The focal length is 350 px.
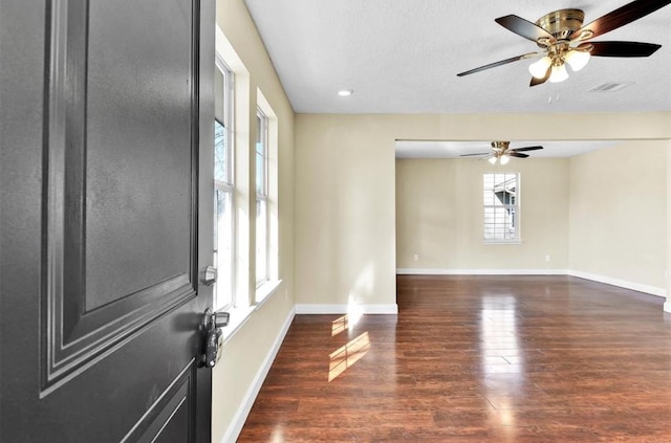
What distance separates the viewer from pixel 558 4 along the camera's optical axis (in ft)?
7.16

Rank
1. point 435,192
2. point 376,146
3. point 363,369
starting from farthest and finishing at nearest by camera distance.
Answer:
1. point 435,192
2. point 376,146
3. point 363,369

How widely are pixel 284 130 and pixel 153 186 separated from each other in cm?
332

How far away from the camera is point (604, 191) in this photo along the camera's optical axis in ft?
21.6

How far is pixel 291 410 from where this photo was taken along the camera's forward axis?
7.27 ft

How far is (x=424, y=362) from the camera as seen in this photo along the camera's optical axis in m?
2.94

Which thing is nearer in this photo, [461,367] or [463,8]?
[463,8]

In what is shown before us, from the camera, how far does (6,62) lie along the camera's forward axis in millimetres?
348

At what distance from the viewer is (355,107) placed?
420 cm

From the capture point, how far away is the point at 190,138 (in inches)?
31.1

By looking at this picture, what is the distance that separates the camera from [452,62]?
3.01 meters

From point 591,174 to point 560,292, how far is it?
2.79 metres

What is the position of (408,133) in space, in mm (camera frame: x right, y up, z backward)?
(936, 1131, -4441)

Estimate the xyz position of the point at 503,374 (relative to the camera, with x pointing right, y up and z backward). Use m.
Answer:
(1.33, -1.21, -2.73)

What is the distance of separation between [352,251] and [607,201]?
5.36 meters

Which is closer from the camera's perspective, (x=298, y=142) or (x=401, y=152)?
(x=298, y=142)

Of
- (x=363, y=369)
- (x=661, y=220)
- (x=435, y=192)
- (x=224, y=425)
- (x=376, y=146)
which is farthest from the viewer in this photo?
(x=435, y=192)

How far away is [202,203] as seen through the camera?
2.83 feet

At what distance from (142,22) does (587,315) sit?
5.40 meters

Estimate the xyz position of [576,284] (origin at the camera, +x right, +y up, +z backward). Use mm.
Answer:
(4494, -1175, -6457)

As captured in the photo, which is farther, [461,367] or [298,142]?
[298,142]

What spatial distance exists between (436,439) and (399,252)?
230 inches

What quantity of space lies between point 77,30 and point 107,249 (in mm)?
294
